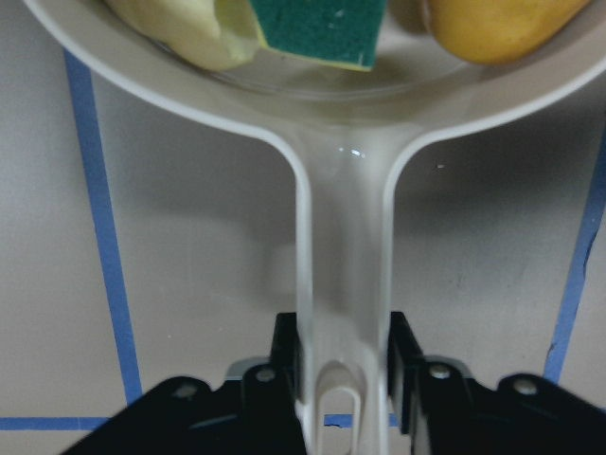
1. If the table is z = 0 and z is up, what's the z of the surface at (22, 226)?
0 cm.
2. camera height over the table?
20 cm.
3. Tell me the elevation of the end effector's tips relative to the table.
7 cm.
